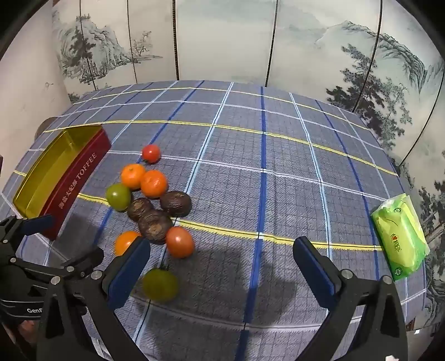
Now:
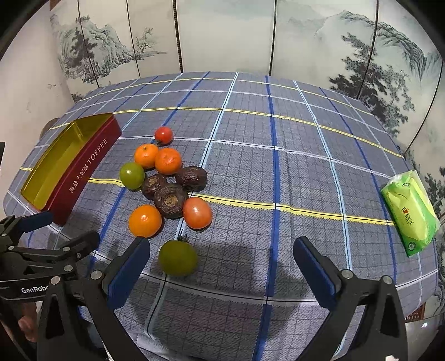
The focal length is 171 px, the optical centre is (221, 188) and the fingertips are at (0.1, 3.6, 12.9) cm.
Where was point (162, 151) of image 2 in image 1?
[147, 174]
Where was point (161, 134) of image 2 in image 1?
[148, 153]
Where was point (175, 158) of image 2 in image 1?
[160, 182]
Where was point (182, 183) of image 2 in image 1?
[166, 209]
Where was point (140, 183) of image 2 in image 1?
[126, 205]
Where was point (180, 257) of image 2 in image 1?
[162, 285]
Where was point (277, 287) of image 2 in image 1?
[255, 314]
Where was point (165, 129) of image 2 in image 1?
[152, 148]
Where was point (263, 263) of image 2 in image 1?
[242, 291]
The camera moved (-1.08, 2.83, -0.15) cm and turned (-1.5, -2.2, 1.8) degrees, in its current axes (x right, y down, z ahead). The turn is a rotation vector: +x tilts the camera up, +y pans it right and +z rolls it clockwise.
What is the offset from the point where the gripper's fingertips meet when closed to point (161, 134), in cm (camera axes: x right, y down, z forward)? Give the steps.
Match in image 1: (148, 153)
Lens distortion: too large to triangulate
Depth ≈ 25.2 cm
Right of the camera ≈ -9.6 cm
Down from the camera ≈ -8.6 cm
From the fingertips = (right, down, depth) - fingertips = (-9.6, -8.6, 25.2) - (0.1, 3.6, 12.9) = (-9.7, -12.2, 12.3) cm
Is that point where the fingertips would close? no
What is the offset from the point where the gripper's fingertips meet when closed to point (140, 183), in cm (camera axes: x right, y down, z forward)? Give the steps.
Match in image 1: (126, 205)
Lens distortion: too large to triangulate
Depth ≈ 20.7 cm
Right of the camera ≈ -10.7 cm
Down from the camera ≈ -0.7 cm
From the fingertips = (right, down, depth) - fingertips = (-10.7, -0.7, 20.7) - (0.1, 3.6, 12.9) = (-10.8, -4.3, 7.8) cm
Is that point where the fingertips would close? no
